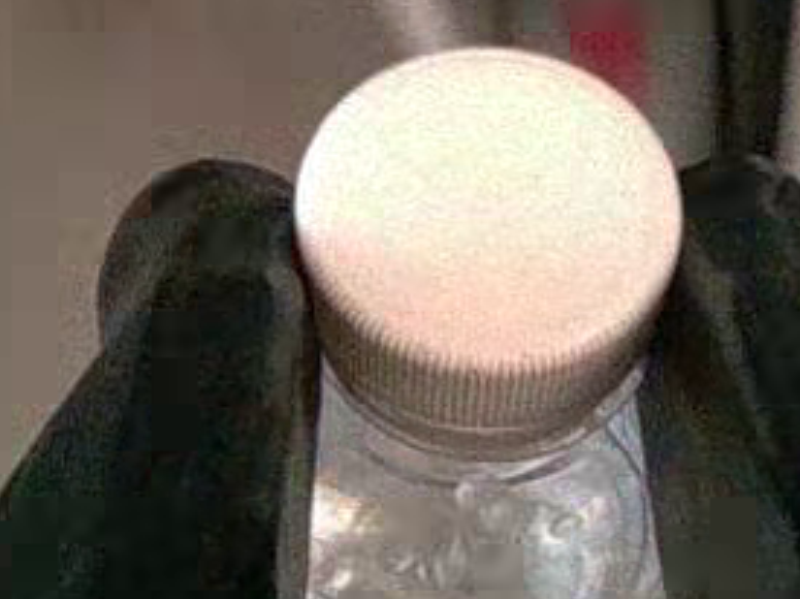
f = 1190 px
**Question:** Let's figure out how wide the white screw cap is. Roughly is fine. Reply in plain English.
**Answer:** Width-wise, the white screw cap comes in at 3 cm.

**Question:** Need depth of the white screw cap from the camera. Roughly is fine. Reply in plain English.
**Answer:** The camera sees the white screw cap at a depth of 9 cm.

